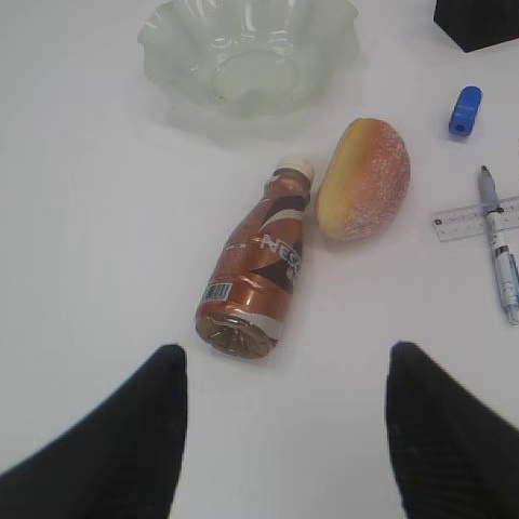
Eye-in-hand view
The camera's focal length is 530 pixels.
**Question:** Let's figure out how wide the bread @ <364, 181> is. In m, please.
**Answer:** The bread @ <364, 181>: about 0.062 m.

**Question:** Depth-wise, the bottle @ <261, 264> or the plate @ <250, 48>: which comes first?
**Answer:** I'd say the bottle.

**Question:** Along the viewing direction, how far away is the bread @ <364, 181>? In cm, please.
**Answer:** About 39.0 cm.

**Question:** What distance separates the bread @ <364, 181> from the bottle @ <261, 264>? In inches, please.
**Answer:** 4.1 in

